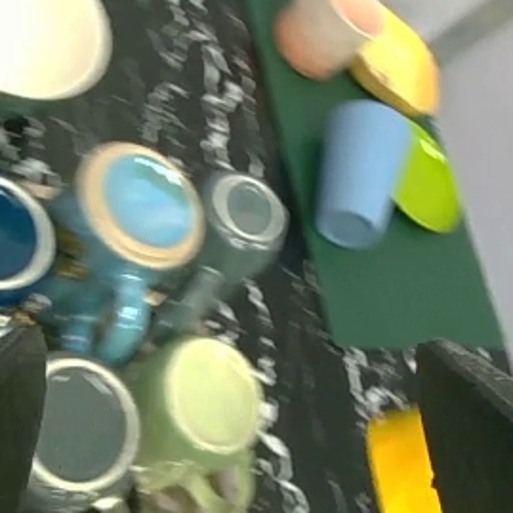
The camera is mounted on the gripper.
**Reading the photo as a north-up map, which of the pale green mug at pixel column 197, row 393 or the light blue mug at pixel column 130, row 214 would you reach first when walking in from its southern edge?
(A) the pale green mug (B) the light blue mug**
(A) the pale green mug

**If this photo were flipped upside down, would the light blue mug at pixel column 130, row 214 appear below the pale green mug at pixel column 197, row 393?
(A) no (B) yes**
(B) yes

